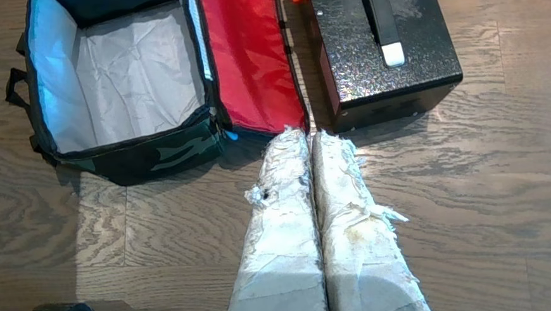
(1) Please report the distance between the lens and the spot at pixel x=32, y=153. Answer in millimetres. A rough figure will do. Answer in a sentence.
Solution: I'd say 662 millimeters.
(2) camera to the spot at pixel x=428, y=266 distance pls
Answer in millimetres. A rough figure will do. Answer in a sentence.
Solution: Its depth is about 590 millimeters.
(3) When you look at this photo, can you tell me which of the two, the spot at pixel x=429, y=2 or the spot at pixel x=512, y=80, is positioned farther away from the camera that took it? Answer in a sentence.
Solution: That's the spot at pixel x=512, y=80.
